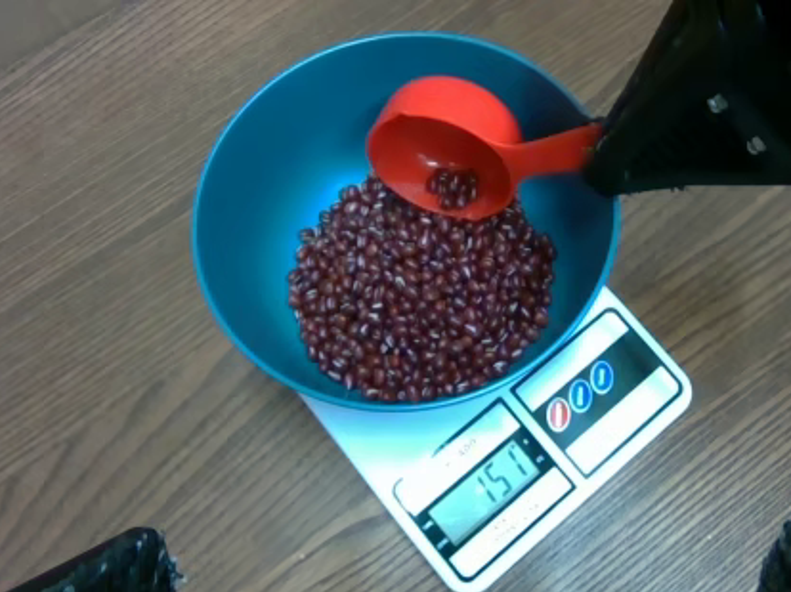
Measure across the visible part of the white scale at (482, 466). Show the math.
Actual size ≈ 15.1 cm
Edge pixels: (383, 502), (625, 309)
Size in the image = √((625 - 383)² + (502 - 309)²) = 310 px
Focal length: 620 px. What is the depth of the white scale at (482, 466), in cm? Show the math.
Distance from the camera = focal length × actual size / size in the image = 620 × 15.1 / 310 = 30.2 cm
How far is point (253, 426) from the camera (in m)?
0.320
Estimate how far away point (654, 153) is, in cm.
21.4
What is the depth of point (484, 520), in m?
0.286
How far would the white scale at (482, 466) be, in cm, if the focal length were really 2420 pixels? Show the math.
Distance from the camera = focal length × actual size / size in the image = 2420 × 15.1 / 310 = 117.9 cm
